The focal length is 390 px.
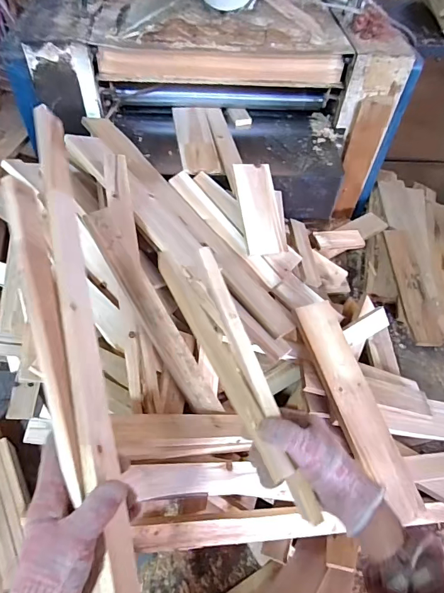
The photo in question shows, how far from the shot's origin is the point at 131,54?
31.79 inches

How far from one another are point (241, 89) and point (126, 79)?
0.860 feet

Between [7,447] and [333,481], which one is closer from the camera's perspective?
[333,481]

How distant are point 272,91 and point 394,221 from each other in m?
0.466

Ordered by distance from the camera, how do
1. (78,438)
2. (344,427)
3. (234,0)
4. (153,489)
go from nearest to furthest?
(78,438)
(153,489)
(344,427)
(234,0)

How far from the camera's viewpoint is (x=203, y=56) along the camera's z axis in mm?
823

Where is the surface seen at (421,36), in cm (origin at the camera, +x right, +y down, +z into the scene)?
(69.3, -90.6, 137.3)

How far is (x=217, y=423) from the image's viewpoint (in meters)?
0.551

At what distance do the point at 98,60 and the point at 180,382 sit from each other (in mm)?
692

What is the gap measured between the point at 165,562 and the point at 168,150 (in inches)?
31.01

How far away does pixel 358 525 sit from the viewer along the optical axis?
1.274 feet

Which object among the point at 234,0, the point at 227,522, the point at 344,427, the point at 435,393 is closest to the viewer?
the point at 227,522

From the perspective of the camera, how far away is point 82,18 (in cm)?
83.5

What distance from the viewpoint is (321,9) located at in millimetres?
926

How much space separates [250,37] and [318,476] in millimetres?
826

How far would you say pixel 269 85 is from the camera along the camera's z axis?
0.893 metres

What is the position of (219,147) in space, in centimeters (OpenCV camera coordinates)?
(-0.5, -32.7, 86.7)

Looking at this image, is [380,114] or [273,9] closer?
[273,9]

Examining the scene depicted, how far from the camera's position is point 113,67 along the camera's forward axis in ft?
2.717

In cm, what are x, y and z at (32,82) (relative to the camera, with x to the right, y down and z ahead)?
(-39.9, -44.9, 83.0)

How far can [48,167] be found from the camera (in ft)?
1.671

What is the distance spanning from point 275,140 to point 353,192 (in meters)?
0.301

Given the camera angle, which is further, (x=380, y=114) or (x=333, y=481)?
(x=380, y=114)
